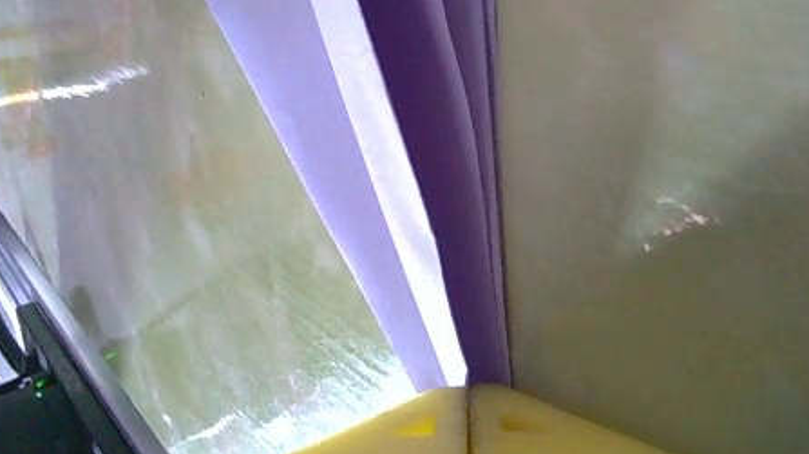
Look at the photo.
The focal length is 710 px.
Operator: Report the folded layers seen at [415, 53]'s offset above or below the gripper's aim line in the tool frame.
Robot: 1.8 inches up
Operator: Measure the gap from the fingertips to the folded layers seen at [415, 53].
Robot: 1.9 inches
